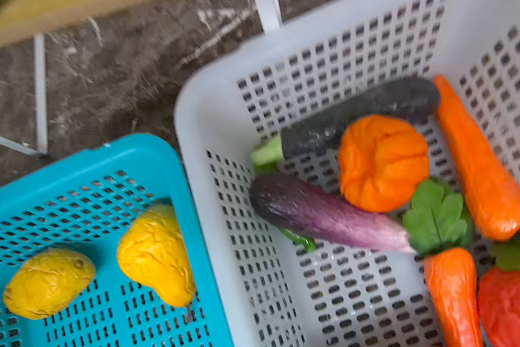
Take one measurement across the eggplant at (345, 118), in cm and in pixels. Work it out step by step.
Actual size ≈ 15.0 cm
Edges: (263, 143), (439, 91)
Apparent size = √((439 − 263)² + (143 − 91)²) = 184 px
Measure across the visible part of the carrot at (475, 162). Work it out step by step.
Actual size ≈ 13.7 cm
Edges: (434, 79), (512, 235)
Apparent size = √((512 − 434)² + (235 − 79)²) = 174 px
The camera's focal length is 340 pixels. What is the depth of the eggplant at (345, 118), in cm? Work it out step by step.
Depth = focal length × actual size ÷ apparent size = 340 × 15.0 ÷ 184 = 27.7 cm
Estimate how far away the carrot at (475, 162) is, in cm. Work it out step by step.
Depth = focal length × actual size ÷ apparent size = 340 × 13.7 ÷ 174 = 26.8 cm
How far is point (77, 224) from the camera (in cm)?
30.4
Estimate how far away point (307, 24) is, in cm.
23.8
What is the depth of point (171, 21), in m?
0.39
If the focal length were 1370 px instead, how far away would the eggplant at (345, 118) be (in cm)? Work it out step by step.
Depth = focal length × actual size ÷ apparent size = 1370 × 15.0 ÷ 184 = 111.7 cm
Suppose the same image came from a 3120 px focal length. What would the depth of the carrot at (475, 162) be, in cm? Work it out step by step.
Depth = focal length × actual size ÷ apparent size = 3120 × 13.7 ÷ 174 = 245.7 cm
